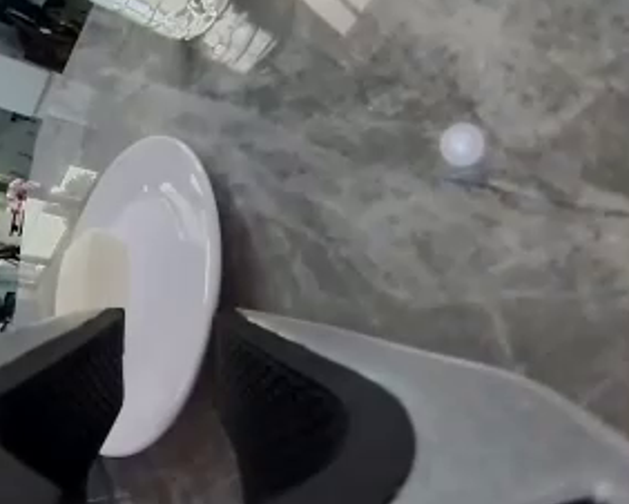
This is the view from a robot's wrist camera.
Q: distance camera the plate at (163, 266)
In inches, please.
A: Depth: 5.6in.
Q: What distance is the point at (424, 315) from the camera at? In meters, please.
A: Its depth is about 0.090m.
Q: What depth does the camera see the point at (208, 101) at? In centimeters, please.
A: Around 14.5cm.
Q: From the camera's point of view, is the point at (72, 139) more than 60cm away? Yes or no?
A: No.
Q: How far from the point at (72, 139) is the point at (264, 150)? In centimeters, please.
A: It's about 30.5cm.
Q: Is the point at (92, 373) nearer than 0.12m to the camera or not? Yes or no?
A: Yes.
